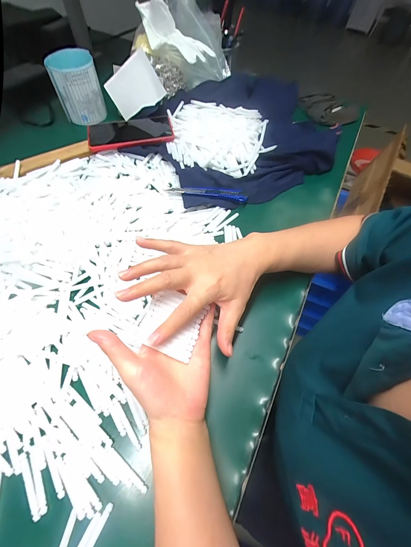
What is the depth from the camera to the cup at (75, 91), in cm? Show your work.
Opposite edges: (65, 48), (87, 126)
Physical size across the view ~ 16.9 cm
Size in pixels = sqrt((87 - 65)**2 + (126 - 48)**2) = 81 px
Focal length ~ 250 px
Depth = focal length * physical size / size in pixels = 250 * 16.9 / 81 = 52.2 cm
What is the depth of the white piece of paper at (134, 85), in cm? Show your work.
Opposite edges: (126, 60), (153, 106)
Physical size across the view ~ 11.0 cm
Size in pixels = sqrt((153 - 126)**2 + (106 - 60)**2) = 53 px
Depth = focal length * physical size / size in pixels = 250 * 11.0 / 53 = 51.9 cm
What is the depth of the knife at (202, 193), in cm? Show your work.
Opposite edges: (168, 188), (247, 201)
Physical size across the view ~ 14.2 cm
Size in pixels = sqrt((247 - 168)**2 + (201 - 188)**2) = 80 px
Depth = focal length * physical size / size in pixels = 250 * 14.2 / 80 = 44.4 cm
